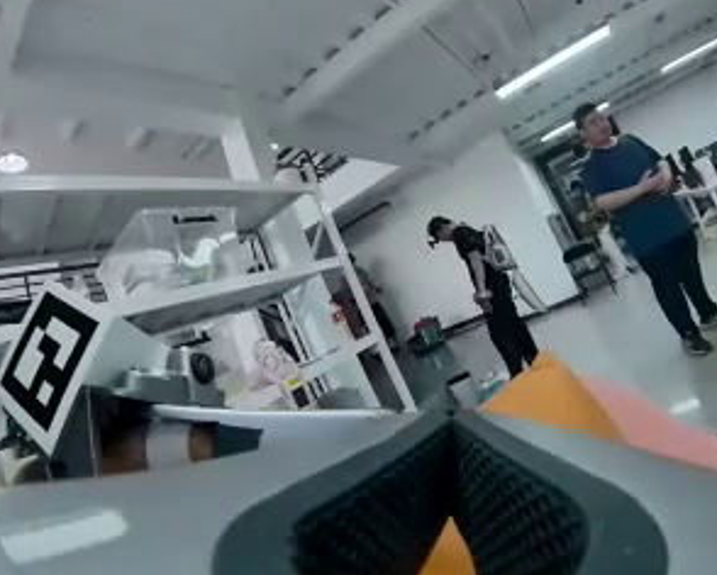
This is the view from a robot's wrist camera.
Seen from the camera, the spot at (523, 239) lies at a depth of 4.3 metres.
From where the picture was taken, the spot at (493, 179) is about 4.4 metres away.
The distance between the camera and the spot at (325, 81) comes out to 2.5 metres.
